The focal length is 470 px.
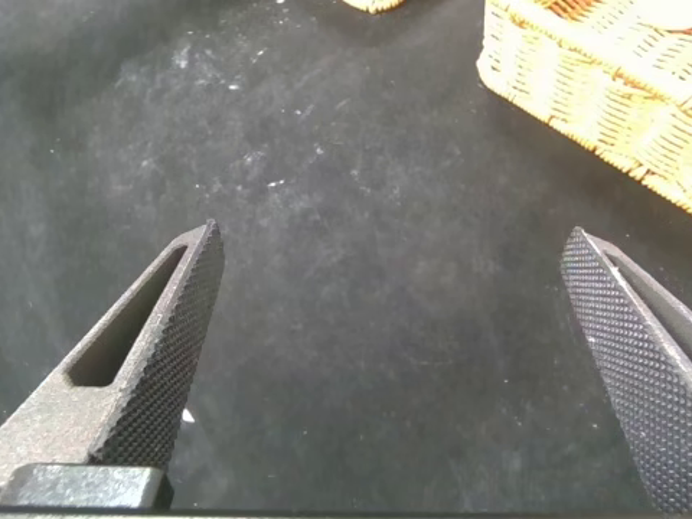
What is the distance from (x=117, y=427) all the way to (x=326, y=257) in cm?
20.5

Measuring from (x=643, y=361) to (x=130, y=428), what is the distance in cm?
9.9

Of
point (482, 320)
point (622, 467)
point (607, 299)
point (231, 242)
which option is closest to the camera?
point (607, 299)

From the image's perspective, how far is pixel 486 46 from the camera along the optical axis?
28.6cm

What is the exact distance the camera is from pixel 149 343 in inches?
3.61

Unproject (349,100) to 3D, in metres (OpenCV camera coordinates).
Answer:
(0.003, -0.109, 0.323)

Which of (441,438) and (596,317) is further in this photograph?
(441,438)

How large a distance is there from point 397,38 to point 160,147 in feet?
0.621

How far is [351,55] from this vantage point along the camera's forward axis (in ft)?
1.112

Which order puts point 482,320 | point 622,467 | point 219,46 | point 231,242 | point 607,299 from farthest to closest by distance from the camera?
point 219,46 → point 231,242 → point 482,320 → point 622,467 → point 607,299

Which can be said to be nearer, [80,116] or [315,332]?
[315,332]

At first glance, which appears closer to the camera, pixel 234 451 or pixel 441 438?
pixel 441 438

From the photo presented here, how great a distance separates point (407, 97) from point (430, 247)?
11.2 cm

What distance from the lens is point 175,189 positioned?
1.074ft

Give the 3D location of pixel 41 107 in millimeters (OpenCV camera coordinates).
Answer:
(-258, -129, 400)

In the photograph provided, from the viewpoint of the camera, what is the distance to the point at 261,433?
245 mm

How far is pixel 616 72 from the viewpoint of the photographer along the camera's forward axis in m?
0.214

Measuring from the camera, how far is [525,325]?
23.6 cm

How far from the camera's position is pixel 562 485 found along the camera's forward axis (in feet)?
0.668

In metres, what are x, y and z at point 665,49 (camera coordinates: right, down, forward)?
(0.193, -0.127, 0.277)

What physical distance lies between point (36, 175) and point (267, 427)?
27.9 cm

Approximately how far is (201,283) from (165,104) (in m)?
0.297

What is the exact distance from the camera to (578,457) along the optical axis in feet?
0.677
